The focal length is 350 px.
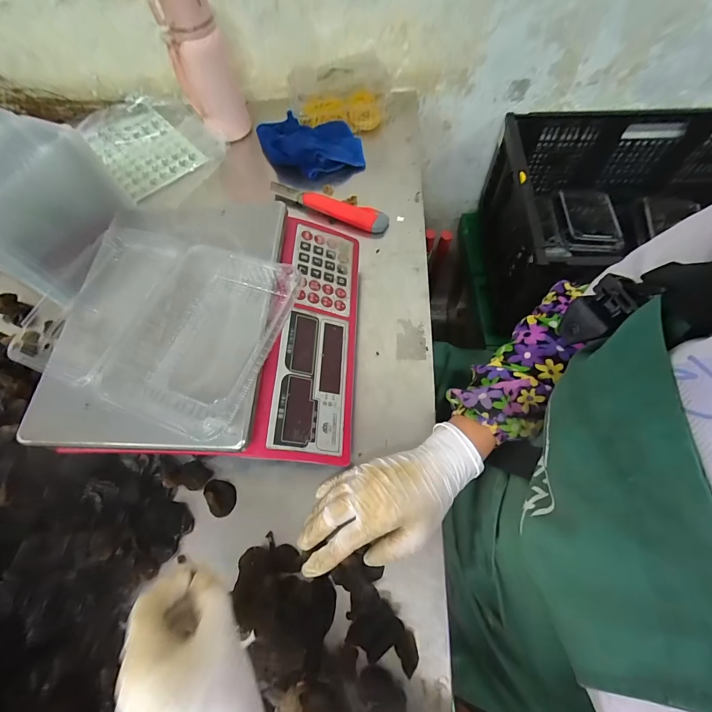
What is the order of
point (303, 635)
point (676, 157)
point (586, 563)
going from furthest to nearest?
1. point (676, 157)
2. point (303, 635)
3. point (586, 563)

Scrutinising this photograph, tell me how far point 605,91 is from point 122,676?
102.5 cm

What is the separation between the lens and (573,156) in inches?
30.06

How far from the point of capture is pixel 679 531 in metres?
0.17

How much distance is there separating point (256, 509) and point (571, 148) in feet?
2.98

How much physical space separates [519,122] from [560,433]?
27.52 inches

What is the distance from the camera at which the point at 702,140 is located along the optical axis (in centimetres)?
71.5

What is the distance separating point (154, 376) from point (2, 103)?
767mm

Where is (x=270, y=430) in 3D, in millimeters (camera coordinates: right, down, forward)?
(-83, 72, 333)

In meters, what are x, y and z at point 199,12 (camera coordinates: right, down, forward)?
(-0.230, -0.504, 0.505)

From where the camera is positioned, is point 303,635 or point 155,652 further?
point 303,635

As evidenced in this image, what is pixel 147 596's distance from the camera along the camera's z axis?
0.24 metres

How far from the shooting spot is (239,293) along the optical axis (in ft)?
1.20

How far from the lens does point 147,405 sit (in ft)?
1.03

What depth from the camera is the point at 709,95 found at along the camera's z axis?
0.65m

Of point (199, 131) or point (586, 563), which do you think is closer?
point (586, 563)

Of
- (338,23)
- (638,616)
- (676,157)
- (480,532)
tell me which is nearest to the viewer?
(638,616)

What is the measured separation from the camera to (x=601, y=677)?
19.8 centimetres

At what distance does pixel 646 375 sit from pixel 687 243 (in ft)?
0.49

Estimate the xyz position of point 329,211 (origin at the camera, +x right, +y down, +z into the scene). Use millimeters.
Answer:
(-42, -225, 540)

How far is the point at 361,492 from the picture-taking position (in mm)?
326

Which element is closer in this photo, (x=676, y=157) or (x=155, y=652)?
(x=155, y=652)

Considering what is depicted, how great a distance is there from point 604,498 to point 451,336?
0.99m
